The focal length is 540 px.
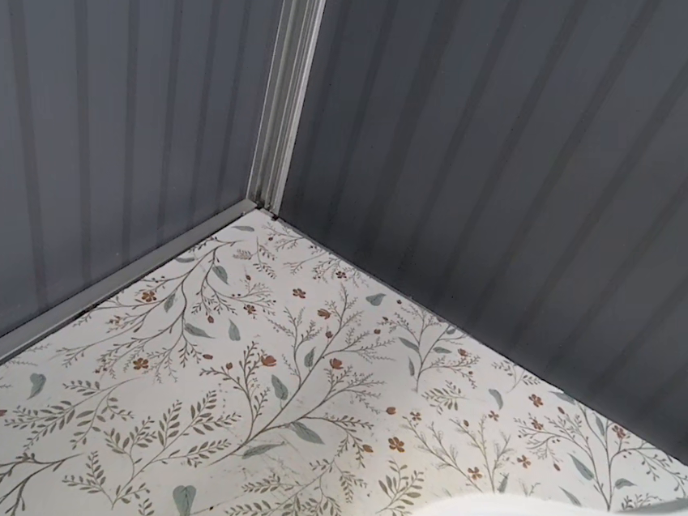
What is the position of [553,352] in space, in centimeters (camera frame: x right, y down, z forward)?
(26.2, 11.8, 71.3)

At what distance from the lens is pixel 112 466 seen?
0.407m

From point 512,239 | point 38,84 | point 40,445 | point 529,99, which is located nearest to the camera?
point 40,445

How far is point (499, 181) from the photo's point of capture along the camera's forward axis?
2.208 feet

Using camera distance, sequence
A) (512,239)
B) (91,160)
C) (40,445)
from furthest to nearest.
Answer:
(512,239) > (91,160) > (40,445)

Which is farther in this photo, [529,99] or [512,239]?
[512,239]

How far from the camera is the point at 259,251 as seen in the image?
690 millimetres

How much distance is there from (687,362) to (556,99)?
310mm

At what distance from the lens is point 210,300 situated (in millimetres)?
593

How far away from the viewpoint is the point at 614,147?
60.8cm

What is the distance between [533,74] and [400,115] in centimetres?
15.2

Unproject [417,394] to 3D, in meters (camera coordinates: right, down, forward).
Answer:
(0.076, 0.138, 0.576)

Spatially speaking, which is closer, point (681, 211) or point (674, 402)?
point (681, 211)

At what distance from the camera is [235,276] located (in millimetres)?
638

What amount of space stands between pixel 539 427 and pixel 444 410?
0.109 m

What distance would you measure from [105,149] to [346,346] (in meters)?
0.309

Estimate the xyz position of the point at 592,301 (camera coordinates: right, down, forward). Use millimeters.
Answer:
(286, 54, 668)

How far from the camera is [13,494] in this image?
0.365 meters

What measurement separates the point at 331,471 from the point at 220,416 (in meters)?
0.111

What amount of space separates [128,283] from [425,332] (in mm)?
349

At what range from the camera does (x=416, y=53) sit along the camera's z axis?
0.671 meters

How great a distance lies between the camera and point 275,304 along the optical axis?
62.2cm

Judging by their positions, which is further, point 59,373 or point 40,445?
point 59,373
